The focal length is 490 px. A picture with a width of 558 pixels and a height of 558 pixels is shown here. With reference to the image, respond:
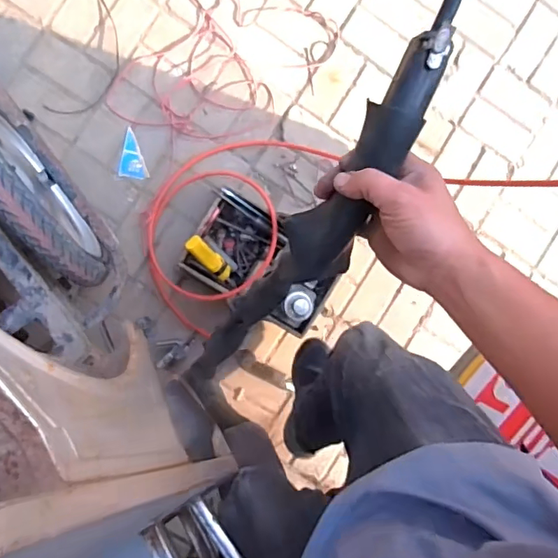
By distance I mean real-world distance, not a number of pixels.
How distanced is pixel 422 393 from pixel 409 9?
98.7 centimetres

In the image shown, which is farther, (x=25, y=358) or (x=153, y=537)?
(x=153, y=537)

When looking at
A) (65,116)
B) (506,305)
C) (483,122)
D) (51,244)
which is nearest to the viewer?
(506,305)

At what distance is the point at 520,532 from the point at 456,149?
40.49 inches

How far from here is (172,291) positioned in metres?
1.180

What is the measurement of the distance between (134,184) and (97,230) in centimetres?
31.4

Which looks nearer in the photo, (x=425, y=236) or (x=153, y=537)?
(x=425, y=236)

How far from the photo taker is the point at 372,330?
773mm

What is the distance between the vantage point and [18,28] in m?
1.034

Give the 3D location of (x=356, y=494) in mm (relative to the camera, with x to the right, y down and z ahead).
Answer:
(79, 226, 556)

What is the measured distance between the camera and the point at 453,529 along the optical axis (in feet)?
1.662

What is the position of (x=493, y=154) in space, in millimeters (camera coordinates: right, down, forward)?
(553, -330, 1326)

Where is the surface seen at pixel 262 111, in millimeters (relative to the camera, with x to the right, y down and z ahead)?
(-41, -412, 1176)

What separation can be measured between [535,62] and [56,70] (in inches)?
47.36

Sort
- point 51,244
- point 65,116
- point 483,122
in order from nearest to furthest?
1. point 51,244
2. point 65,116
3. point 483,122

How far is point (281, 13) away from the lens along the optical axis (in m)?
1.160

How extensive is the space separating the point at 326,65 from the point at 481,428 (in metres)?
0.923

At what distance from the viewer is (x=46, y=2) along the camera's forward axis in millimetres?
1034

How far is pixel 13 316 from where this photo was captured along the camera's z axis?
30.53 inches

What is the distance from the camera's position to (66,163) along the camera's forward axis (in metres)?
1.112

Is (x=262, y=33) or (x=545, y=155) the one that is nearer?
(x=262, y=33)

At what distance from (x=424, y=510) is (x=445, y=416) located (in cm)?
10.7

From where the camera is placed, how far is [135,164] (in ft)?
3.720
